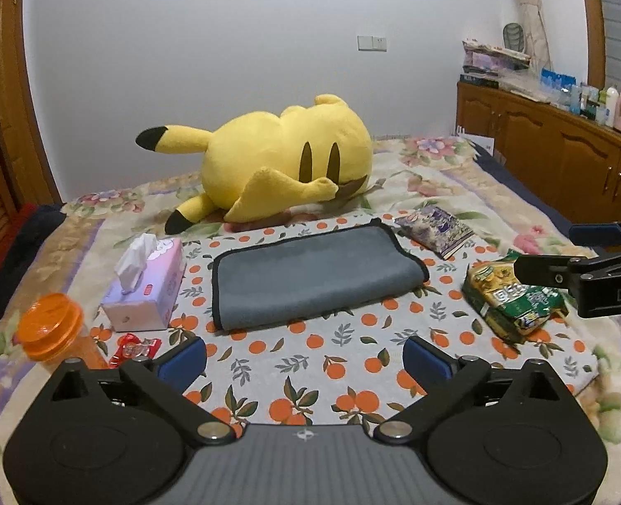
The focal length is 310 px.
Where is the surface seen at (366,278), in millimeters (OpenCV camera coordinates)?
(78, 35, 422)

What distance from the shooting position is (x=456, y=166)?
0.89m

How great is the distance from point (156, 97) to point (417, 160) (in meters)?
1.35

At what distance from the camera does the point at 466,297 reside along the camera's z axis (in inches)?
15.78

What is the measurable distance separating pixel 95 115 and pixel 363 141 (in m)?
1.56

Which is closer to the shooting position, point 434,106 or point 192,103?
point 192,103

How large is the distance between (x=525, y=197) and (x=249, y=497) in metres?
0.97

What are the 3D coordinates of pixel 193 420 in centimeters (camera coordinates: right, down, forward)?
(-2.7, 3.9, 6.0)

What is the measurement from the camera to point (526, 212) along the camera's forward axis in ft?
2.15

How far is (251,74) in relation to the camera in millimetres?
1415

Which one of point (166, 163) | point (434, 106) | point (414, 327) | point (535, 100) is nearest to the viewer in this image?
point (414, 327)

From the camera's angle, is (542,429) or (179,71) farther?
(179,71)

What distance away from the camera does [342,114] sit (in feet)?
2.09

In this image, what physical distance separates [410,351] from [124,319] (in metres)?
0.39

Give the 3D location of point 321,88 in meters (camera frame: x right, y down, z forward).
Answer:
(0.062, -0.906, 1.531)

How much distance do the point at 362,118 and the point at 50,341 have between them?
179.1cm

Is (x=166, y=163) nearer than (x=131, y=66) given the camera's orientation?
No

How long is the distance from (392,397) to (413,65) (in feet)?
6.08

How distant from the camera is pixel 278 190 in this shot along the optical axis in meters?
0.57

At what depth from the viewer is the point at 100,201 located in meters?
0.78

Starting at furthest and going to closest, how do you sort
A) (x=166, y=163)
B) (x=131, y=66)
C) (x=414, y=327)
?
(x=166, y=163)
(x=131, y=66)
(x=414, y=327)

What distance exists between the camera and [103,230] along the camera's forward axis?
0.66m

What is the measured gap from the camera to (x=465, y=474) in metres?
0.04
